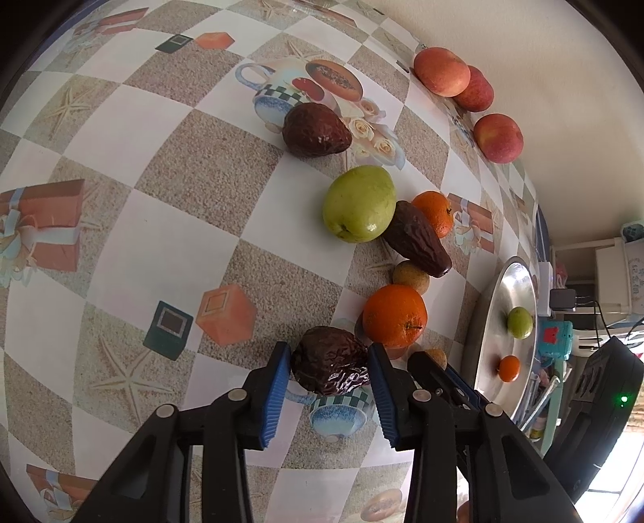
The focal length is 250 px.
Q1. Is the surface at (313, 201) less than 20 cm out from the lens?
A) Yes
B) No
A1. A

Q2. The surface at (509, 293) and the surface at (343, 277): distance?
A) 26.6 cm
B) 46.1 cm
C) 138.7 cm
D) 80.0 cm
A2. A

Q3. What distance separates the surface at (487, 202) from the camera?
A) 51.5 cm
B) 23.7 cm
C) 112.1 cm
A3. B

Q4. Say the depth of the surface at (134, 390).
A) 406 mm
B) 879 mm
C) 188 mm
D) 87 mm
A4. D

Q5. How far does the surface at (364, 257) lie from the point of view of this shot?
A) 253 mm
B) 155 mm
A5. B

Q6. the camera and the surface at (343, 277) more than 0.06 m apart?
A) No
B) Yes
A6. B

